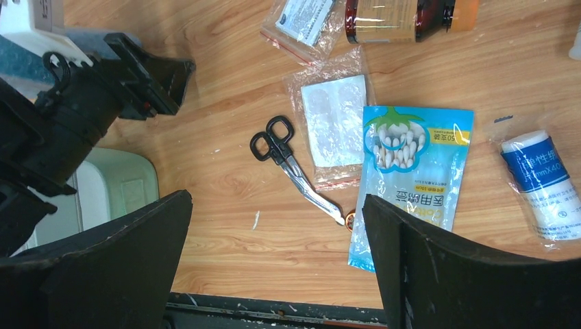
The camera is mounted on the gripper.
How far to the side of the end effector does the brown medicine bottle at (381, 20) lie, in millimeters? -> Probably 82 millimeters to the right.
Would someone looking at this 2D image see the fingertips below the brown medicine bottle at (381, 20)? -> Yes.
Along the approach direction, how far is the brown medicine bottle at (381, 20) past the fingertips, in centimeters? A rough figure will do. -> About 16 centimeters.
